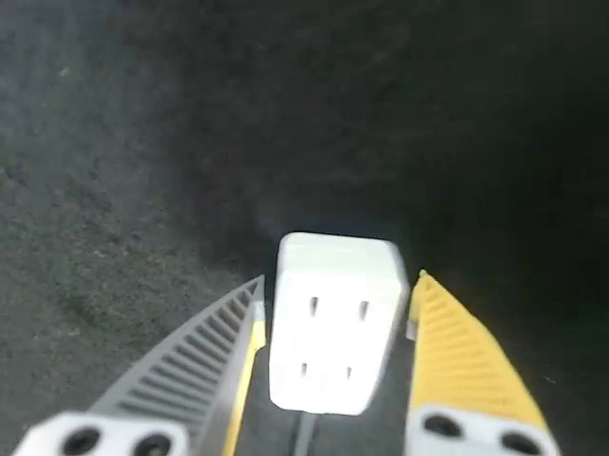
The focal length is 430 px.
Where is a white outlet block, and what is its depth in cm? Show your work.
Pixel: (341, 292)
Opposite edges: (274, 320), (395, 330)
Apparent span = √((395 − 274)² + (330 − 320)²) = 121 px
True span ≈ 3.0 cm
Distance from the camera = focal length × true span / apparent span = 430 × 3.0 / 121 = 10.7 cm
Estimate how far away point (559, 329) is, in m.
0.14
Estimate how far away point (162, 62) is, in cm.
10.2
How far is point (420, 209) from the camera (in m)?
0.12
